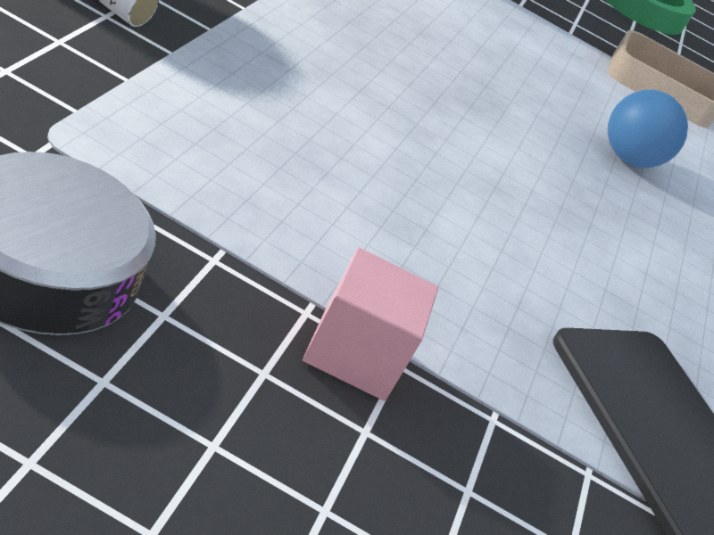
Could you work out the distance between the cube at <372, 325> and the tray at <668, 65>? Around 593 mm.
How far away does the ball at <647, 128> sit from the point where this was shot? Around 731 mm.
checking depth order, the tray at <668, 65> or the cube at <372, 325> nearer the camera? The cube.
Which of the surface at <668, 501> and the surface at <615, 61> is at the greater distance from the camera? The surface at <615, 61>.
